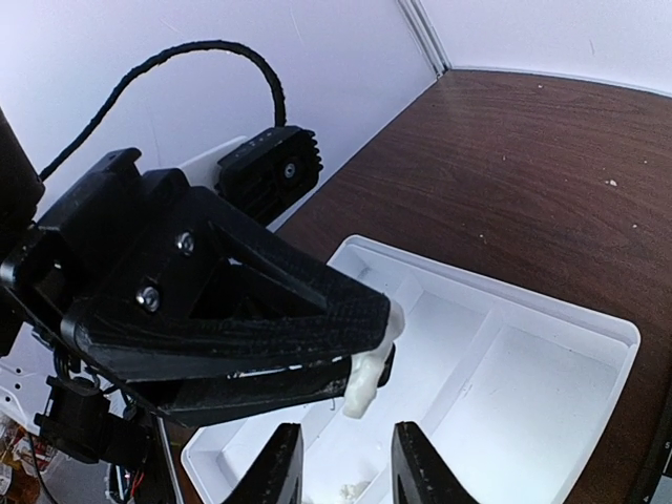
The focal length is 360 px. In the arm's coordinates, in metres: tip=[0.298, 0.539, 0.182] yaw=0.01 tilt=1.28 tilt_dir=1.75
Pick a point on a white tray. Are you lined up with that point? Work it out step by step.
White tray: pixel (509, 373)
Spot straight below the gripper: (474, 487)
Error right in the image ≈ 0.040 m
Error up in the image ≈ 0.073 m
Image right, in the arm's axes = (cos(yaw), sin(yaw)) = (cos(0.01), sin(0.01)) = (1.000, 0.010)
Image up, in the arm's axes = (-sin(yaw), cos(yaw)) = (-0.010, 1.000)
Move = error right × image right + error up × image up = 0.040 × (1.000, 0.010) + 0.073 × (-0.010, 1.000) = (0.039, 0.073) m
New position = tip + move = (0.298, 0.539) + (0.039, 0.073) = (0.337, 0.612) m
Length of the move = √(0.039² + 0.073²) = 0.083 m
Lined up (within 0.02 m)? 0.083 ≥ 0.02, so no
